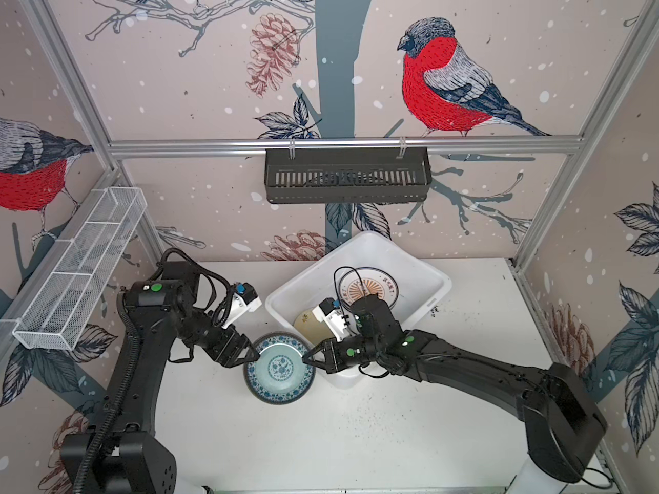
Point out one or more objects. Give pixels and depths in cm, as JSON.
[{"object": "white wire mesh basket", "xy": [64, 302], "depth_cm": 73.9}]
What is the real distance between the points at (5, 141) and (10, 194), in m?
0.10
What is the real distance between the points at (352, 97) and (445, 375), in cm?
68.4
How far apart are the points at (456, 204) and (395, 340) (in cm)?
62.6
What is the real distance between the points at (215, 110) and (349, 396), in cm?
77.8
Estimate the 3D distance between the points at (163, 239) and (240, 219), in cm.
27.2
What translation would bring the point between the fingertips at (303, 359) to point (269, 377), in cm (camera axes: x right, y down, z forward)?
-7.1, 3.5, -1.1
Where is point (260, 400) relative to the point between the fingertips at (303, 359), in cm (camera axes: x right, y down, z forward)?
-8.6, 7.8, -3.6
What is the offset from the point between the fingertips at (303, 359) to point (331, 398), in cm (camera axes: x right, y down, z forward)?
6.2, 12.0, 13.6
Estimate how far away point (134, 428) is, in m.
0.42
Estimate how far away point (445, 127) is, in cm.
94.6
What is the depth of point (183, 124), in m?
0.92
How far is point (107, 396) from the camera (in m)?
0.45
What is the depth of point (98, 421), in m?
0.42
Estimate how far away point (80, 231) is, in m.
0.81
